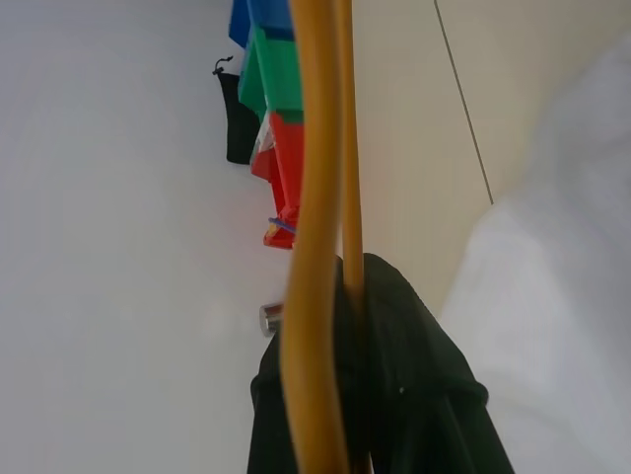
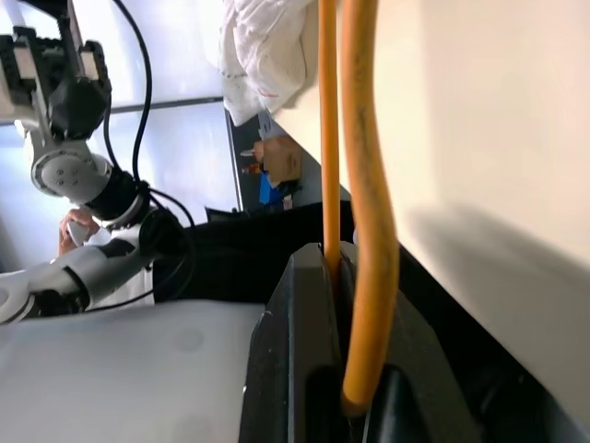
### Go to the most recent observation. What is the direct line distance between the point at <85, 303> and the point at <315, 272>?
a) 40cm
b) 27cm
a

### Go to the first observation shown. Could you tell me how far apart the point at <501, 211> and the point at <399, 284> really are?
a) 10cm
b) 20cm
b

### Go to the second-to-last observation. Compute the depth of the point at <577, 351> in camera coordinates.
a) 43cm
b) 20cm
b

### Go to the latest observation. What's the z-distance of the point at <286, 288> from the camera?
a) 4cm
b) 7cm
b

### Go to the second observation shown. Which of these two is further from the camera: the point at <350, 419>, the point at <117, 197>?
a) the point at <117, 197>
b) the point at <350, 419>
a

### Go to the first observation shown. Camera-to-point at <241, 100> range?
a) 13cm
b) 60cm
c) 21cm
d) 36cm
b

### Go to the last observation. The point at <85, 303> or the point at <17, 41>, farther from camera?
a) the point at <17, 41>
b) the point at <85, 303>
b

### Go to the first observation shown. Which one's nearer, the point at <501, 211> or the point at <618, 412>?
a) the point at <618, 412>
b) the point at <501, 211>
a

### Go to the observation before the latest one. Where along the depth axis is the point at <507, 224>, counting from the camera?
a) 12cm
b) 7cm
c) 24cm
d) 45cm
c

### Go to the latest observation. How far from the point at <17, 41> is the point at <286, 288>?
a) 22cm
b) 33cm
b

